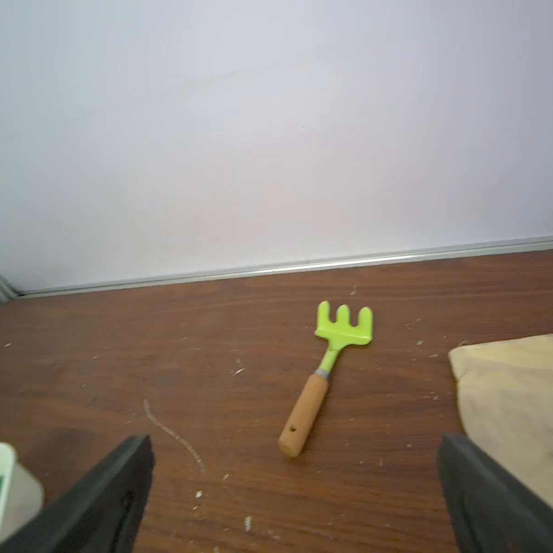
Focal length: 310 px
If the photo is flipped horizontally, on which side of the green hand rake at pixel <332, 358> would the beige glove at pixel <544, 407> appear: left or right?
Left
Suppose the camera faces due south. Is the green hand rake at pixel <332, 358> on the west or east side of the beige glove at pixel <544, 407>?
East
